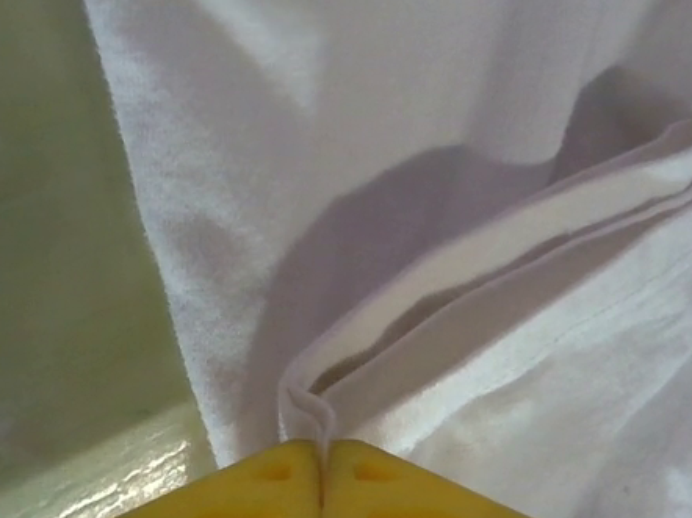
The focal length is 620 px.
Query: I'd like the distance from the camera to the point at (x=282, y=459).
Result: 8.4cm.
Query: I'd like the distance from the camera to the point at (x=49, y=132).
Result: 8.7cm.
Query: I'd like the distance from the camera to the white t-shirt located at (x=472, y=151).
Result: 12.1cm.
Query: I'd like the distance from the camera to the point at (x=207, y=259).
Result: 9.9cm.
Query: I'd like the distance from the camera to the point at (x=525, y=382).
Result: 12.8cm.
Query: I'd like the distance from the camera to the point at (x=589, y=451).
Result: 14.6cm.
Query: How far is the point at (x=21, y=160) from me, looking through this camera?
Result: 8.6cm.
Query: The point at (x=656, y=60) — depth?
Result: 14.1cm.
